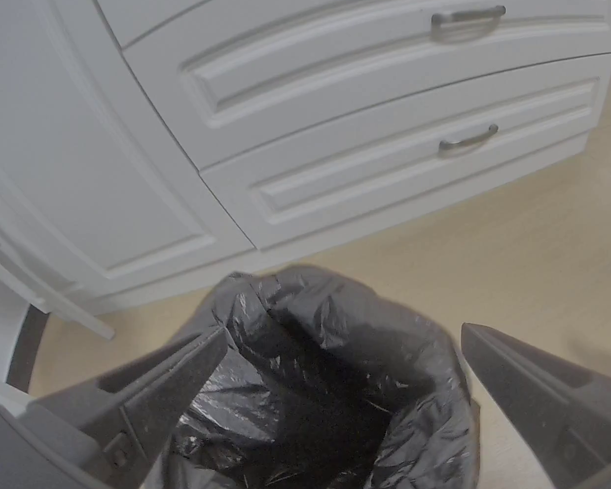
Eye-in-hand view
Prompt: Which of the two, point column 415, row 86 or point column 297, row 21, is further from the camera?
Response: Point column 415, row 86

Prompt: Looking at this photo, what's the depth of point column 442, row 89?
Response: 0.268 m

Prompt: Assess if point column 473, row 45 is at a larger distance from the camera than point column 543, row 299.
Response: No

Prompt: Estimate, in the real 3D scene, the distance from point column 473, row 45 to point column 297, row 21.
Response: 0.227 m

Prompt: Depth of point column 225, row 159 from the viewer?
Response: 0.324 m

